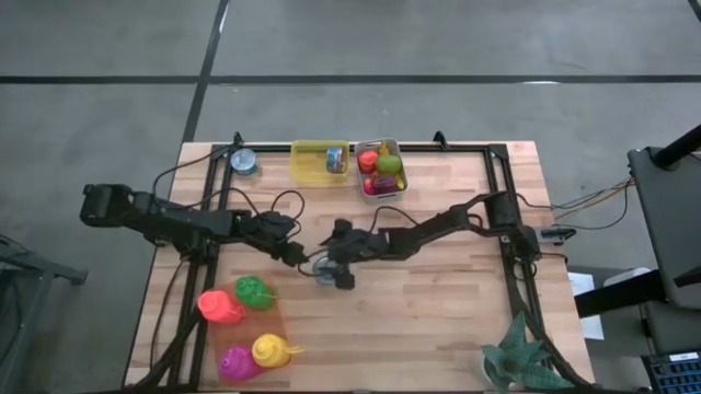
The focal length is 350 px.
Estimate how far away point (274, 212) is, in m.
0.84
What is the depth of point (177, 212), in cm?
75.1
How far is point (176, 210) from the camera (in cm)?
75.1
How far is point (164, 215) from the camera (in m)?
0.73
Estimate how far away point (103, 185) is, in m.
0.71
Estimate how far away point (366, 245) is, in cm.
81.0
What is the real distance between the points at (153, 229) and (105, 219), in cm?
12.5
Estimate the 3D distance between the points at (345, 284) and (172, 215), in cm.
44.2
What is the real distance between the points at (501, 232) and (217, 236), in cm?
62.8
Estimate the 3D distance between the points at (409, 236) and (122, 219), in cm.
61.2
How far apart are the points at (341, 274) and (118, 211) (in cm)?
52.1
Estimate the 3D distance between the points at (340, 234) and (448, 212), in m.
0.32
